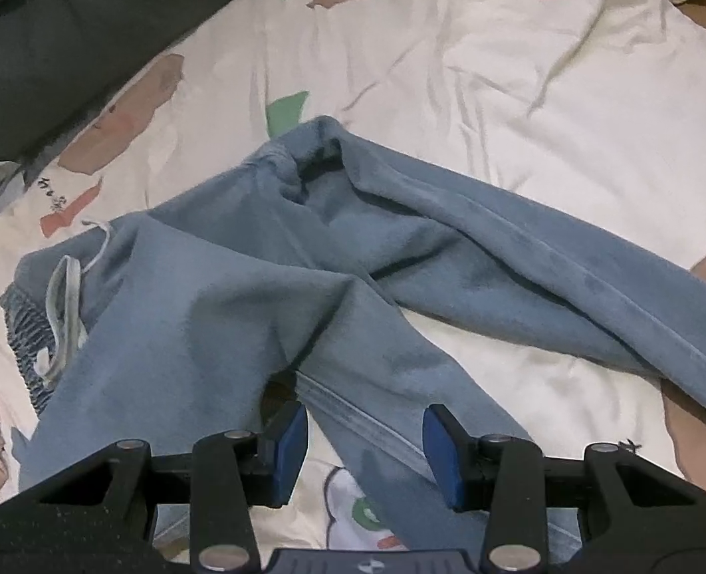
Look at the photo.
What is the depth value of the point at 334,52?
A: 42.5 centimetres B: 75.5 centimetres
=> A
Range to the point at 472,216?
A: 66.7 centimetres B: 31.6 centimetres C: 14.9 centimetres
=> B
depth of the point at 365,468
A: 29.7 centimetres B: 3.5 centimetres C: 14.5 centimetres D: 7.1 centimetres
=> A
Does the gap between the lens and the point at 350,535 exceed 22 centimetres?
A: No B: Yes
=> B
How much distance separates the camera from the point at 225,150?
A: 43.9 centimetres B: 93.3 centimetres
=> A
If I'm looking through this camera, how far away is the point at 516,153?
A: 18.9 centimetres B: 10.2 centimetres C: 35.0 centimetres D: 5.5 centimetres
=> C
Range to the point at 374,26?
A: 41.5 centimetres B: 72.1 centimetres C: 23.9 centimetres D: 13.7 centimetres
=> A
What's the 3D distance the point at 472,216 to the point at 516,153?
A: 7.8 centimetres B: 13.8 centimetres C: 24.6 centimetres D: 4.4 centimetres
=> A
